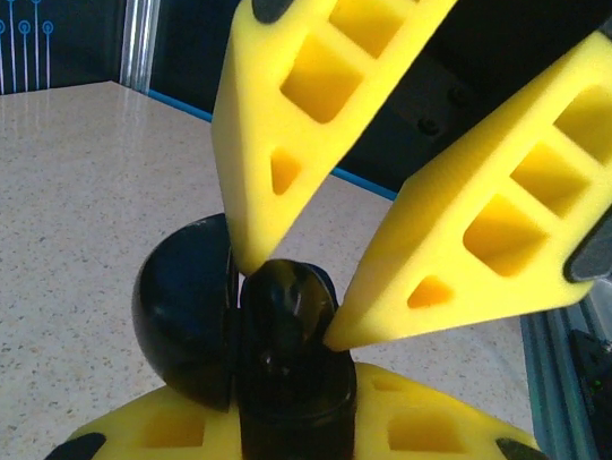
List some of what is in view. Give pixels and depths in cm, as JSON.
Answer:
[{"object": "black case", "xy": [186, 318], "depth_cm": 6.3}]

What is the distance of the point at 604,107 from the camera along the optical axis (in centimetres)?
7.0

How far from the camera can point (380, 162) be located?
27.65 inches

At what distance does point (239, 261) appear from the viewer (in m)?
0.07

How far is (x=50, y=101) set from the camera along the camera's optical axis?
601 mm

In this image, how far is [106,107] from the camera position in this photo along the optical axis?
64.5 cm

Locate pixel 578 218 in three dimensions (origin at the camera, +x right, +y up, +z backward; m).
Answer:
(0.041, 0.002, -0.067)

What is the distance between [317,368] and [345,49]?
0.05 meters

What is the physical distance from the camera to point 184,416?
6.7 cm

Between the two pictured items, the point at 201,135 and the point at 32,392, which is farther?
the point at 201,135

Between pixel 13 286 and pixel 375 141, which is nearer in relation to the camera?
pixel 13 286

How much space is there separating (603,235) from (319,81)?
49 millimetres

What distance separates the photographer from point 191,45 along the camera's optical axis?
74.3 centimetres

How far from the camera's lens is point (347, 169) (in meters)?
0.73

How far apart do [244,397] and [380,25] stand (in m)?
0.06

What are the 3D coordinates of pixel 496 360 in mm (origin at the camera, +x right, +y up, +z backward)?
(172, -118, -402)

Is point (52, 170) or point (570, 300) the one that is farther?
point (52, 170)

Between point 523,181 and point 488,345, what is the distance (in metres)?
0.39
